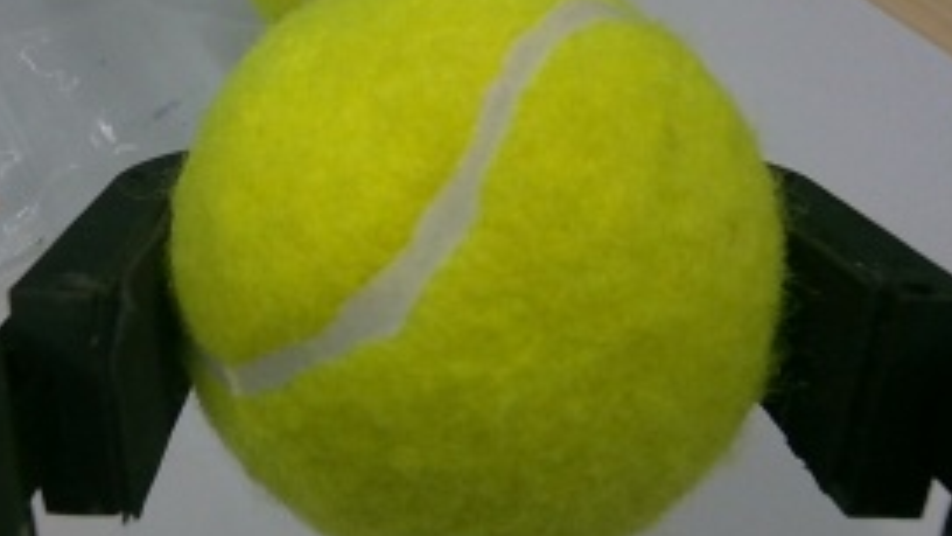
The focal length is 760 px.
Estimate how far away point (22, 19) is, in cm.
31.0
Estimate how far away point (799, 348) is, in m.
0.080
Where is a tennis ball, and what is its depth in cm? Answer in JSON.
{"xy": [477, 232], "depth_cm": 6.0}
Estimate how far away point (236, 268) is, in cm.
6.7
